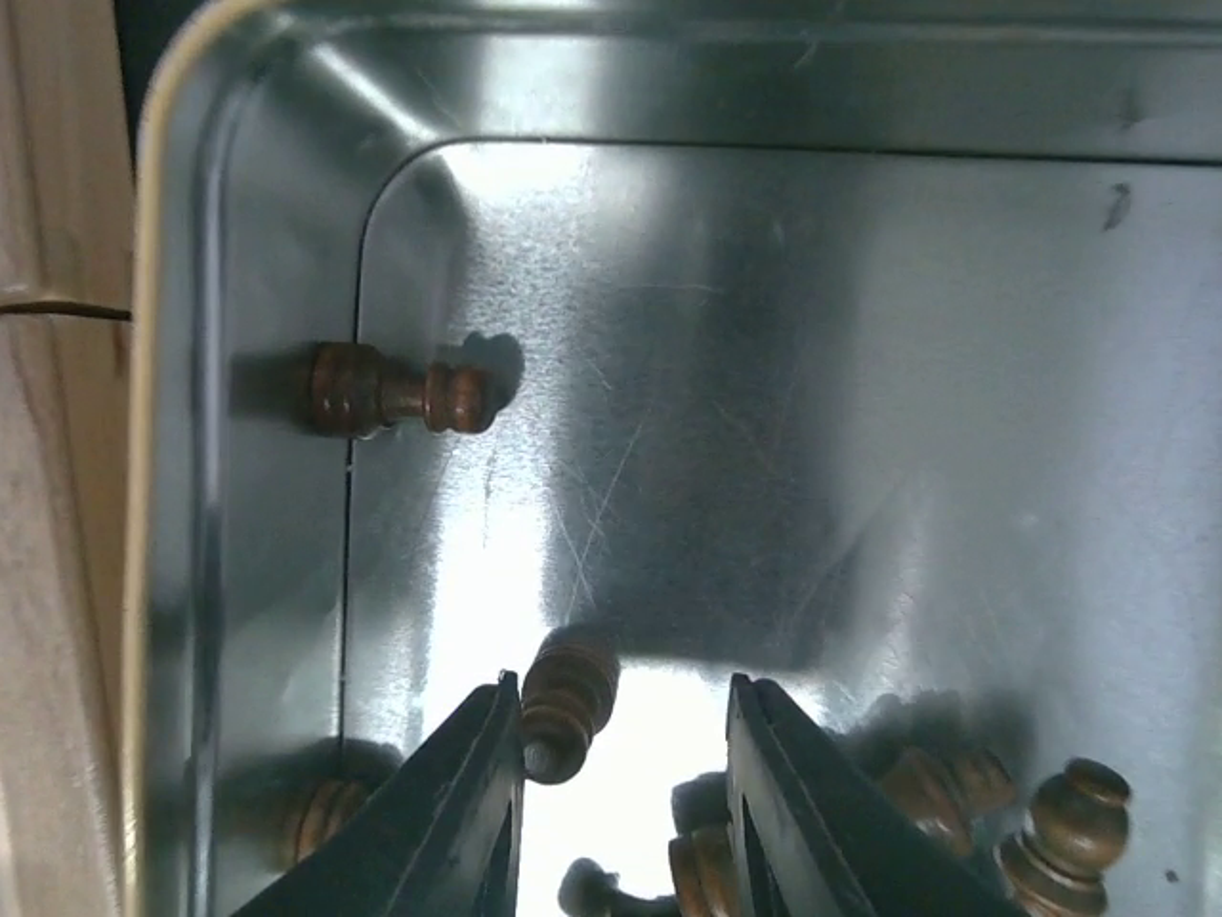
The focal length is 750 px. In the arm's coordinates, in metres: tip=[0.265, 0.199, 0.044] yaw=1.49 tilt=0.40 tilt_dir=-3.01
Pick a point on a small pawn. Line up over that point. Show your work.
Small pawn: pixel (1054, 860)
Going straight down, the gripper lands at: (641, 640)
Error right in the picture ~ 0.060 m
Error up in the picture ~ -0.025 m
Picture right, in the arm's axes = (cos(yaw), sin(yaw)) = (cos(1.49), sin(1.49)) = (0.081, 0.997)
Picture up, in the arm's axes = (-sin(yaw), cos(yaw)) = (-0.997, 0.081)
Move = error right * picture right + error up * picture up = 0.060 * (0.081, 0.997) + (-0.025) * (-0.997, 0.081) = (0.030, 0.058) m
New position = tip + move = (0.265, 0.199) + (0.030, 0.058) = (0.295, 0.257) m
Distance to move = sqrt(0.030**2 + 0.058**2) = 0.065 m
Already lined up (within 0.02 m)? 0.065 >= 0.02, so no
